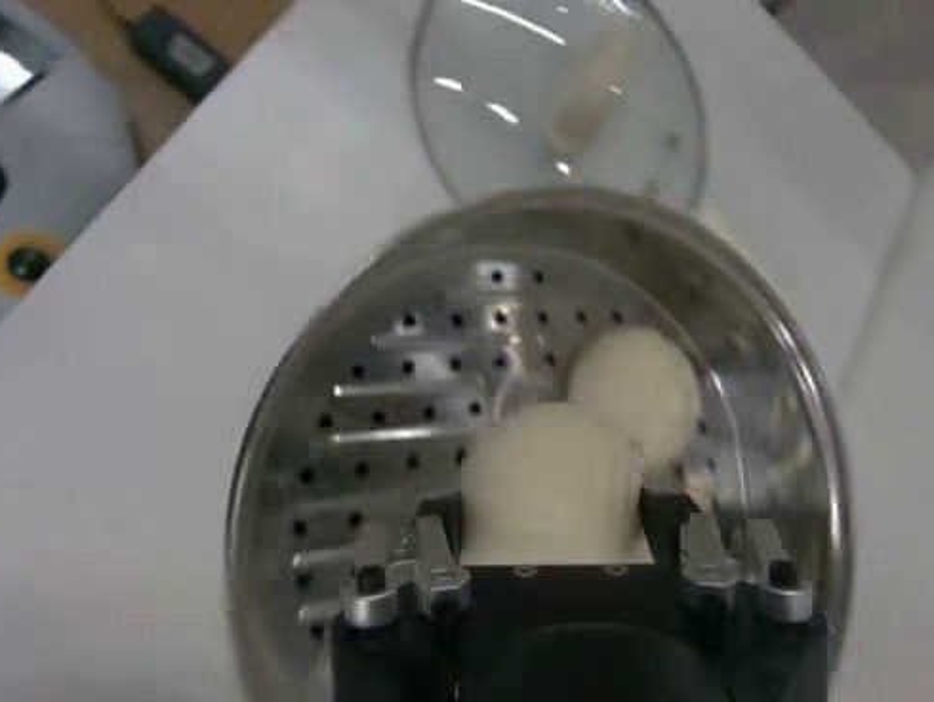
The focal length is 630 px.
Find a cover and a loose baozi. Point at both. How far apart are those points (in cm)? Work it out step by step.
Cover: pixel (557, 96), depth: about 54.3 cm
Loose baozi: pixel (635, 386), depth: about 31.8 cm
Offset across the image: about 24.4 cm
Depth offset = 54.3 - 31.8 = 22.5 cm
Straight-line distance = sqrt(offset across the image^2 + depth offset^2) = sqrt(24.4^2 + 22.5^2) = 33.2 cm
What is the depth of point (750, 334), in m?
0.34
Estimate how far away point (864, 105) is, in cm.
92.3
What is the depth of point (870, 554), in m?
0.52
